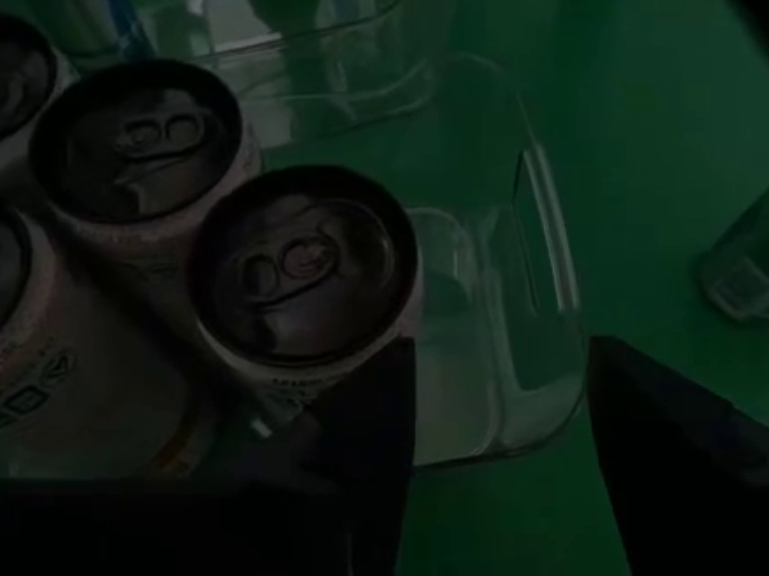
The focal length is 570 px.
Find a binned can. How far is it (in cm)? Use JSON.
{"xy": [307, 259], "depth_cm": 13.8}
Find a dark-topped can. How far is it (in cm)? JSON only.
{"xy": [145, 150], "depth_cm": 15.3}
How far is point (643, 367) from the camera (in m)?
0.088
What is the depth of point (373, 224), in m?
0.142
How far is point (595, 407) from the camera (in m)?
0.095
